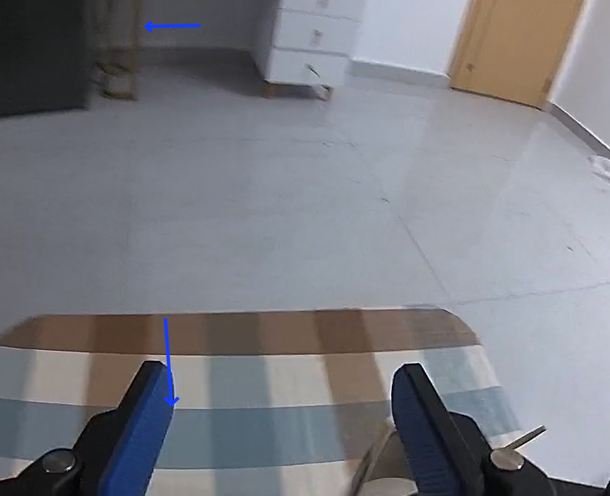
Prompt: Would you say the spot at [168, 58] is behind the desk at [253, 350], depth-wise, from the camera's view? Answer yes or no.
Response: yes

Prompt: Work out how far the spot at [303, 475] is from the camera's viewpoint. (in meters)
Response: I'd say 0.38 meters.

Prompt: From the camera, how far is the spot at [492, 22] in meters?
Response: Approximately 2.24 meters.

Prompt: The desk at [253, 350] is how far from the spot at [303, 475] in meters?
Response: Close to 0.15 meters.

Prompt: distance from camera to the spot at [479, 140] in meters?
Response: That's 1.99 meters.

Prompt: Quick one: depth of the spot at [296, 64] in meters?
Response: Looks like 1.69 meters.

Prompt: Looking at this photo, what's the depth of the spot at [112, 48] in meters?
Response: Depth: 1.76 meters.

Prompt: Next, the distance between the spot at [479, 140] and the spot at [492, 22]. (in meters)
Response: approx 0.89 meters

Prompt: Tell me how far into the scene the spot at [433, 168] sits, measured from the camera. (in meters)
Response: Estimated at 1.65 meters.

